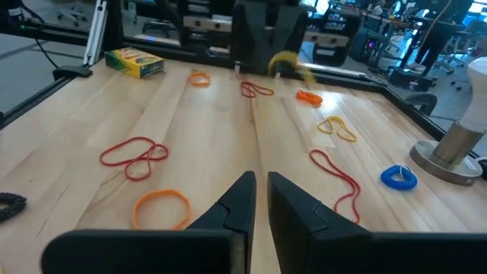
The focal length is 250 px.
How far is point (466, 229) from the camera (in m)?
0.30
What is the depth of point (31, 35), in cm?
58.4
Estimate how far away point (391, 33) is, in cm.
375.4
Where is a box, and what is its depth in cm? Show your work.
Location: (139, 64)
Endpoints: (105, 53), (160, 71)
Span in pixels = √((160 - 105)² + (71 - 53)²) = 58 px
Physical span ≈ 11.6 cm
Distance = focal length · physical span / span in pixels = 250 · 11.6 / 58 = 50.0 cm
